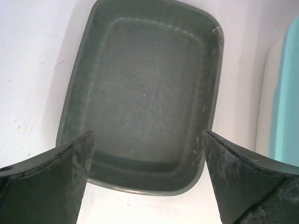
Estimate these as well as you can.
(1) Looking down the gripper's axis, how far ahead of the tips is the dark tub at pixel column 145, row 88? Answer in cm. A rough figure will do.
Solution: The dark tub at pixel column 145, row 88: 20 cm.
